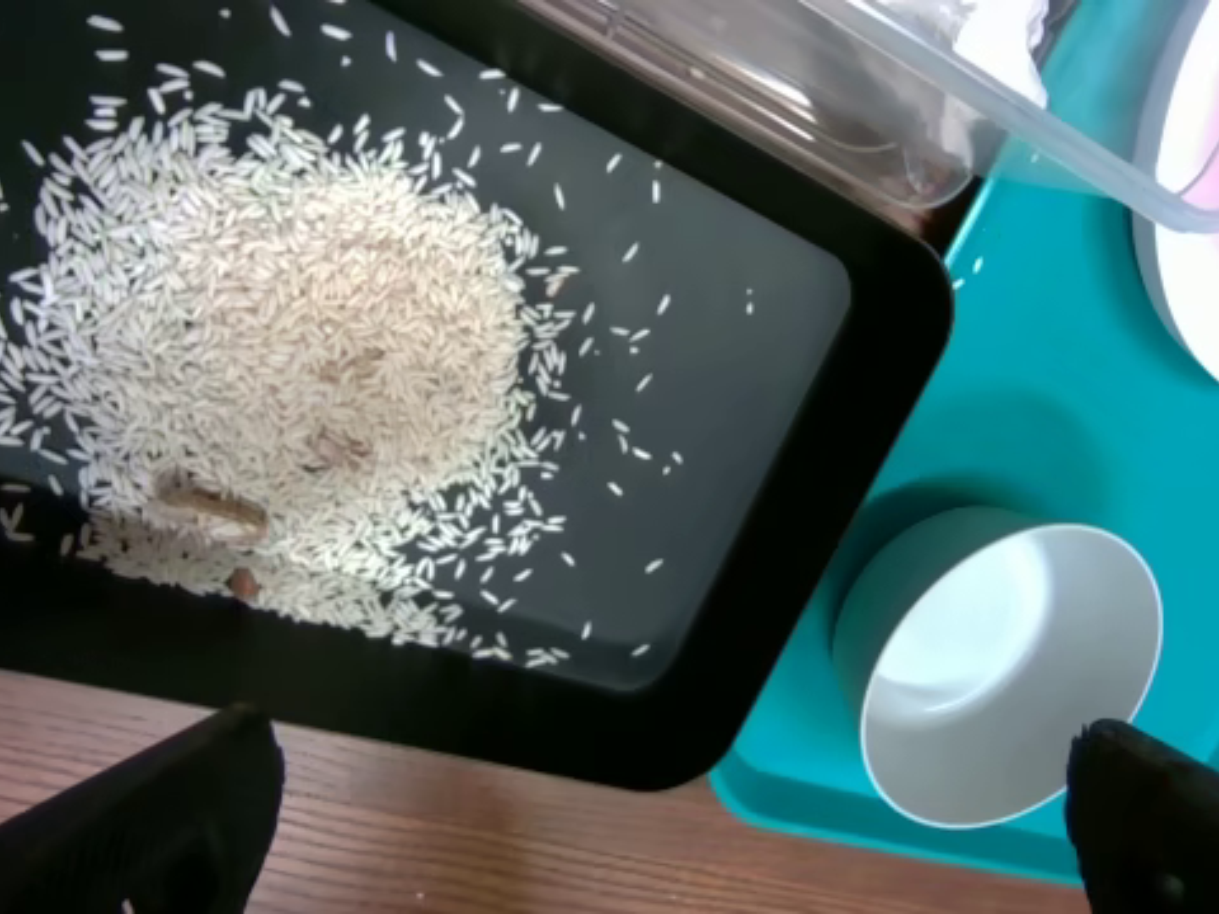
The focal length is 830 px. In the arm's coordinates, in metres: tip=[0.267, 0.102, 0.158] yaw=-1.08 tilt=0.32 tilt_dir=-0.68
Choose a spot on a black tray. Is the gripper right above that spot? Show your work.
Black tray: pixel (791, 379)
Going straight down, the gripper lands at: (512, 396)
Offset right in the picture ≈ 0.090 m
Offset up in the picture ≈ -0.001 m
Picture right, in the arm's axes = (cos(yaw), sin(yaw)) = (cos(-1.08), sin(-1.08)) = (0.471, -0.882)
Picture up, in the arm's axes = (-sin(yaw), cos(yaw)) = (0.882, 0.471)
Move = offset right × picture right + offset up × picture up = 0.090 × (0.471, -0.882) + (-0.001) × (0.882, 0.471) = (0.042, -0.080) m
Goal = tip + move = (0.267, 0.102) + (0.042, -0.080) = (0.309, 0.022) m
Length of the move = √(0.042² + (-0.080)²) = 0.090 m
Lined up (within 0.02 m)? 0.090 ≥ 0.02, so no
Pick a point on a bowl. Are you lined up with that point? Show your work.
Bowl: pixel (999, 613)
Going straight down, the gripper lands at: (512, 396)
Offset right in the picture ≈ 0.184 m
Offset up in the picture ≈ -0.099 m
Picture right, in the arm's axes = (cos(yaw), sin(yaw)) = (cos(-1.08), sin(-1.08)) = (0.471, -0.882)
Picture up, in the arm's axes = (-sin(yaw), cos(yaw)) = (0.882, 0.471)
Move = offset right × picture right + offset up × picture up = 0.184 × (0.471, -0.882) + (-0.099) × (0.882, 0.471) = (-0.001, -0.209) m
Goal = tip + move = (0.267, 0.102) + (-0.001, -0.209) = (0.266, -0.107) m
Length of the move = √((-0.001)² + (-0.209)²) = 0.209 m
Lined up (within 0.02 m)? 0.209 ≥ 0.02, so no
